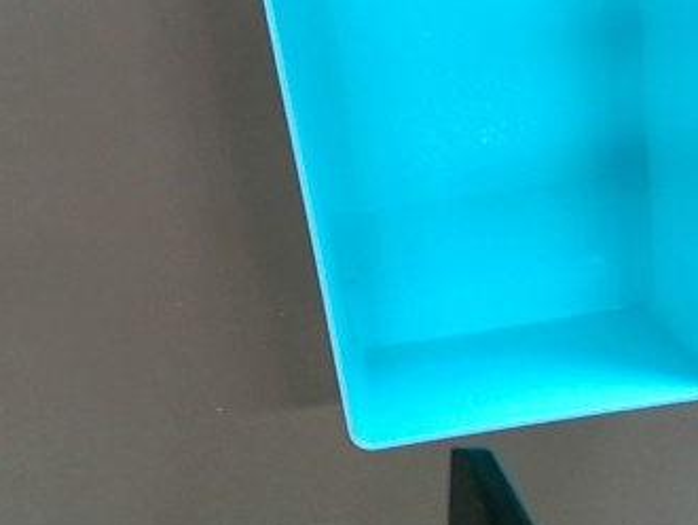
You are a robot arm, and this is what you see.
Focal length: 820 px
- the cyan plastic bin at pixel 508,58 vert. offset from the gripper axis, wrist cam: Up 9 centimeters
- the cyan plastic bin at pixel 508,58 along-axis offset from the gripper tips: 38 centimeters
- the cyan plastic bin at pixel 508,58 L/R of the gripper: Right
